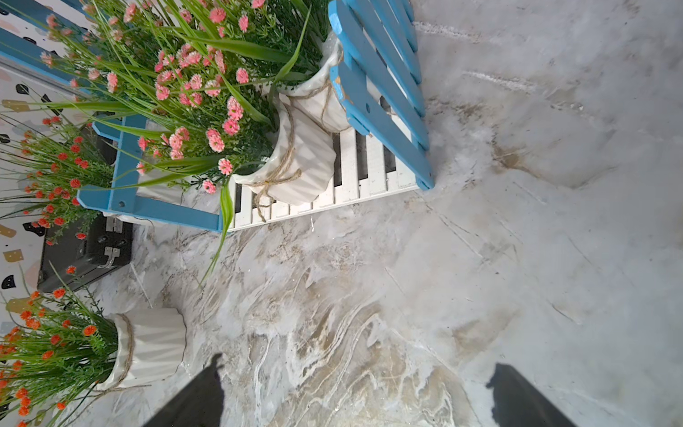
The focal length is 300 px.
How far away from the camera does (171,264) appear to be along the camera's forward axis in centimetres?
50.1

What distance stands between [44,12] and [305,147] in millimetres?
251

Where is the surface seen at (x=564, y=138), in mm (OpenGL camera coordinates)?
(183, 57, -237)

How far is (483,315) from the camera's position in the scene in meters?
0.247

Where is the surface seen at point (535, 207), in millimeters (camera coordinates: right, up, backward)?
(160, 5, -239)

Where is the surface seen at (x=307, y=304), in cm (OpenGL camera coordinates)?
(-3.7, -9.5, -34.4)

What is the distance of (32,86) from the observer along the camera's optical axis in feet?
2.366

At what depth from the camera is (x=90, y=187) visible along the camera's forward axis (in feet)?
0.991

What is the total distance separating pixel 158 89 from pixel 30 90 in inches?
30.25

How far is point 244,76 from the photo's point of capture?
0.212 metres

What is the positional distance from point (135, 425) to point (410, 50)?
1.975ft

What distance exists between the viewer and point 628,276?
0.661 ft

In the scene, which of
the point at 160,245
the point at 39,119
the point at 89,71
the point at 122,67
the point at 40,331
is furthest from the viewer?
the point at 39,119

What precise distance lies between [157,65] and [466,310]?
1.041ft

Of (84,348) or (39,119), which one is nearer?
(84,348)

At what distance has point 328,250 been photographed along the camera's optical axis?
1.124 feet

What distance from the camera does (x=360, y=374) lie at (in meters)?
0.295

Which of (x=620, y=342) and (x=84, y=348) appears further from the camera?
(x=84, y=348)

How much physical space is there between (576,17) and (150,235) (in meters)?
0.645

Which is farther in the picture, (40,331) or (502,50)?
(40,331)

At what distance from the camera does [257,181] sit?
285mm

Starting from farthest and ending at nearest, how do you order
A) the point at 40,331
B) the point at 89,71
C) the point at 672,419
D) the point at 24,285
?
the point at 24,285 > the point at 40,331 > the point at 89,71 > the point at 672,419

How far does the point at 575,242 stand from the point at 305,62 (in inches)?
10.00
